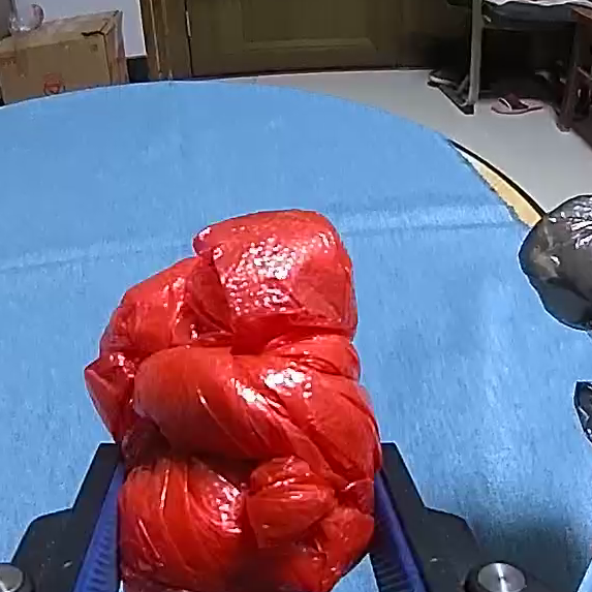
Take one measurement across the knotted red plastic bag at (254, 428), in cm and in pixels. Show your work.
True size ≈ 4.2 cm
Opposite edges: (124, 452), (371, 408)
Size in pixels = √((371 - 124)² + (452 - 408)²) = 251 px
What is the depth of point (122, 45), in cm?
255.8
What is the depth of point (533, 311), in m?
0.39
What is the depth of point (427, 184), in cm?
54.4
